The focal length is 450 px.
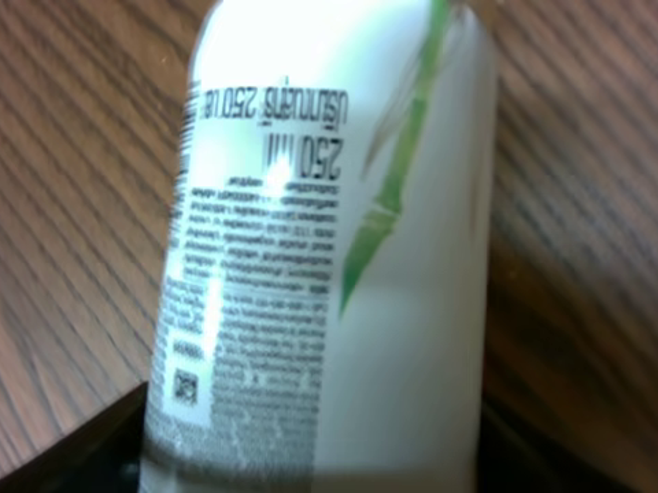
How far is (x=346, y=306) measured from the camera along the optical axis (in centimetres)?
6.2

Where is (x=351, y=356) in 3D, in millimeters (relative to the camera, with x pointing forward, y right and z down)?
(62, 3, 15)

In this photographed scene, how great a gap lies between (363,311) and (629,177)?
0.221 ft

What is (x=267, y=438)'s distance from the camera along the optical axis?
0.061 meters

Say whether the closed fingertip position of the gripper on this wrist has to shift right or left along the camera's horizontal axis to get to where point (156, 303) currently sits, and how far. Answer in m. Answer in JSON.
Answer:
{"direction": "left", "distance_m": 0.040}

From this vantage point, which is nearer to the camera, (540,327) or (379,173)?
(379,173)

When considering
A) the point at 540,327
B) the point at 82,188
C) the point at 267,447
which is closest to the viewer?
the point at 267,447

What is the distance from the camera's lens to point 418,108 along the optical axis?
6.6cm

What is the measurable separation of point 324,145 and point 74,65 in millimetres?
96

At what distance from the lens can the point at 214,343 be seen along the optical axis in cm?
6.3

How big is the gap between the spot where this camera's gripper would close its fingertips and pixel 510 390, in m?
0.044

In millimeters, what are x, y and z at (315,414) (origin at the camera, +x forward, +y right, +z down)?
(61, -2, 23)

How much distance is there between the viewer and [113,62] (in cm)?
11.6

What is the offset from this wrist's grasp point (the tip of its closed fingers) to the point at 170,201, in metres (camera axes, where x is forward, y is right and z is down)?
(0.019, -0.036, -0.046)

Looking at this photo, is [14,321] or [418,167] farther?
[14,321]

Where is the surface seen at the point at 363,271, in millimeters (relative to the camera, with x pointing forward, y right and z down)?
(63, 5, 4)

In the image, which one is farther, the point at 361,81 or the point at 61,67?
the point at 61,67

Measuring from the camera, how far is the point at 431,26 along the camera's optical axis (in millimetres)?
66

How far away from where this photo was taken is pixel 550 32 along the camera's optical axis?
3.71 inches

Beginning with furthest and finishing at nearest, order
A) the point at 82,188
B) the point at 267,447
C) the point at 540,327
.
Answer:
the point at 82,188
the point at 540,327
the point at 267,447

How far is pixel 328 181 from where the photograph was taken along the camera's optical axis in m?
0.063

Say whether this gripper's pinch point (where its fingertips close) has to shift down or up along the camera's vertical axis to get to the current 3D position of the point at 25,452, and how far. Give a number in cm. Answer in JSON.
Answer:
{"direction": "down", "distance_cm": 2.6}

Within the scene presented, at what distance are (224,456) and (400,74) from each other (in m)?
0.060

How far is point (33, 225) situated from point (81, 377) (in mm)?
46

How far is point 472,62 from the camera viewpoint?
0.229 feet

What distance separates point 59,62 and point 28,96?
14 millimetres

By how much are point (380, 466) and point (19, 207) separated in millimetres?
122
